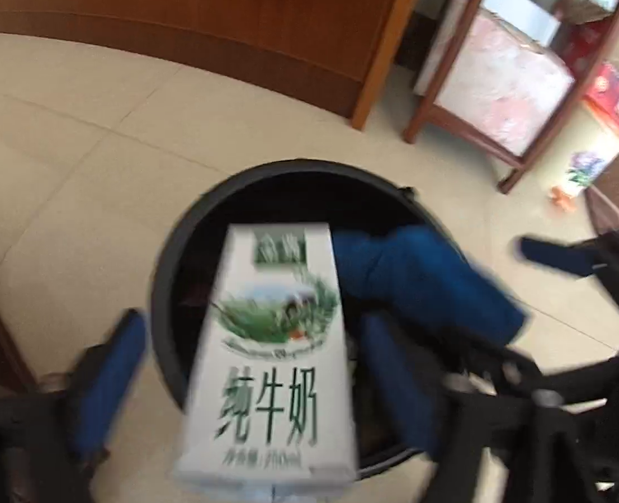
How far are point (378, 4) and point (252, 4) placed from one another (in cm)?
24.2

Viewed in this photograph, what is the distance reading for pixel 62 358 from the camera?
0.348 metres

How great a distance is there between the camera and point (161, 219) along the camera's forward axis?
1.597 feet

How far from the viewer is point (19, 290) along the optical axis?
1.201 ft

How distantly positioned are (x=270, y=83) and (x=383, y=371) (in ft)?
2.328

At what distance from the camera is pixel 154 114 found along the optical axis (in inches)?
23.23

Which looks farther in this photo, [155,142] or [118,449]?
[155,142]

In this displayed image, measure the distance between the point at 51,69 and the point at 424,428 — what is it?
3.269 feet

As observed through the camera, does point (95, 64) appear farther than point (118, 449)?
Yes

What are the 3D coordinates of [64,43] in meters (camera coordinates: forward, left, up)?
(0.661, 0.688, 0.600)

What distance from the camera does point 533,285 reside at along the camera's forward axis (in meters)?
0.621

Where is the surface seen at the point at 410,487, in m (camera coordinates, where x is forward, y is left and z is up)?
(0.385, -0.156, -0.330)

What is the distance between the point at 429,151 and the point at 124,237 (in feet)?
2.123

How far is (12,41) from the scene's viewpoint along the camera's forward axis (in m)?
0.633

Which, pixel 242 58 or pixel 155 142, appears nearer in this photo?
pixel 155 142

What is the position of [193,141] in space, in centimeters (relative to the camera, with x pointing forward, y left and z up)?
(57.7, 21.0, 20.2)

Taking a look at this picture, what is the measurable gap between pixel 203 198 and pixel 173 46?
63.6 cm

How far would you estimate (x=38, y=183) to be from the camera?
453 mm

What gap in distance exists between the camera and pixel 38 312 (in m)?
0.364

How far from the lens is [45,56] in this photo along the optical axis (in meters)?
0.619

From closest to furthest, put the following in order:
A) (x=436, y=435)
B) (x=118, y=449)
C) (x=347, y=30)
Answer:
1. (x=436, y=435)
2. (x=118, y=449)
3. (x=347, y=30)

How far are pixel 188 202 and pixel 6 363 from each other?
362 millimetres

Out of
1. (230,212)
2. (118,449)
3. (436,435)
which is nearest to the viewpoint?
(436,435)
